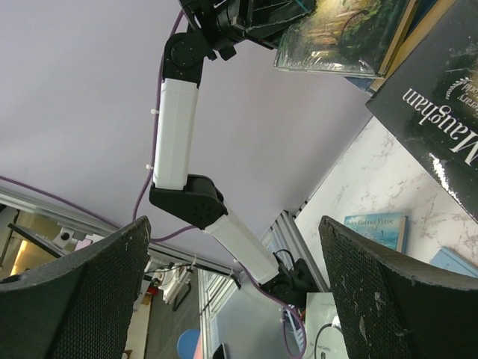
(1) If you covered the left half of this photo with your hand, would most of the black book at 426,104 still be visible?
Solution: Yes
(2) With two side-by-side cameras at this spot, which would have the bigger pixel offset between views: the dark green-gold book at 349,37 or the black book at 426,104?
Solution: The black book
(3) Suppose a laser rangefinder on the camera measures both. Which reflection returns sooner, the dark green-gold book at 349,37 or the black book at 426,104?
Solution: The black book
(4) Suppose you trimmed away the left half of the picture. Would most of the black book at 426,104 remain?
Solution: Yes
